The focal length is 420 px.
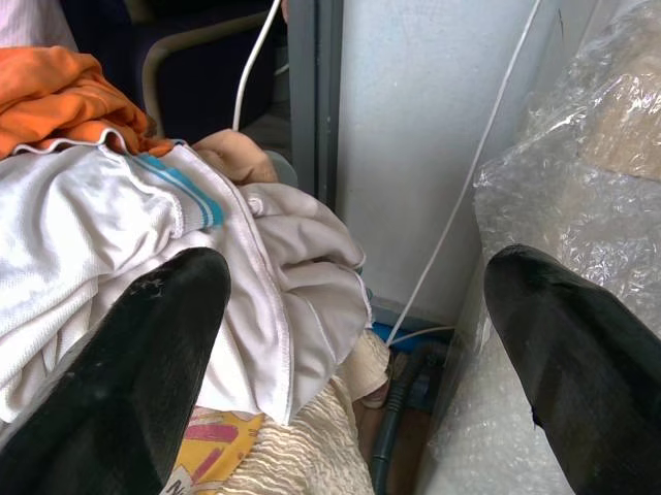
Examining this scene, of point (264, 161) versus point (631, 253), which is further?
point (264, 161)

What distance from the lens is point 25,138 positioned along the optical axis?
0.781ft

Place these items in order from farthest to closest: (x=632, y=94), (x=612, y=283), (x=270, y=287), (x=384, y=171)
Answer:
1. (x=384, y=171)
2. (x=270, y=287)
3. (x=612, y=283)
4. (x=632, y=94)

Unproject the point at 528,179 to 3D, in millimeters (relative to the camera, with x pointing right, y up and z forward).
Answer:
(98, 35, 207)

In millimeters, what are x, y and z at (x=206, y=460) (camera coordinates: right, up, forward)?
(-72, -118, 228)

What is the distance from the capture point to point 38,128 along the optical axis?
0.794 ft

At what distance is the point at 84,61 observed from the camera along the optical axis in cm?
28.6

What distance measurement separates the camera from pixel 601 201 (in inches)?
7.30

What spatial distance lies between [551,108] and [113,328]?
0.207 meters

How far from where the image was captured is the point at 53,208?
0.701 ft

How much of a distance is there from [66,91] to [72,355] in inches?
10.73

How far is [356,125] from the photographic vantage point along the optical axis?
77.7cm

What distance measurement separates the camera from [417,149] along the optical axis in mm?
764

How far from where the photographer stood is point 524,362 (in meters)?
0.086

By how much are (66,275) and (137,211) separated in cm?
4.6

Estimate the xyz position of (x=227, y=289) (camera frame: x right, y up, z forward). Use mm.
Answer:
(-28, -11, 108)

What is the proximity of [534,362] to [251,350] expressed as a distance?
0.584 feet

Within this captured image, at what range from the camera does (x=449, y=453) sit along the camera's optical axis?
330 millimetres

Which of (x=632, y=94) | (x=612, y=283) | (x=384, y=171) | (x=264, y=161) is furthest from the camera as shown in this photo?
(x=384, y=171)

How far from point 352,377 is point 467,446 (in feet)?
0.350

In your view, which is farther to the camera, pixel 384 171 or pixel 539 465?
pixel 384 171

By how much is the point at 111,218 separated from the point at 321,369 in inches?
6.08

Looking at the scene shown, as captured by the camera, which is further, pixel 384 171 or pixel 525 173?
pixel 384 171
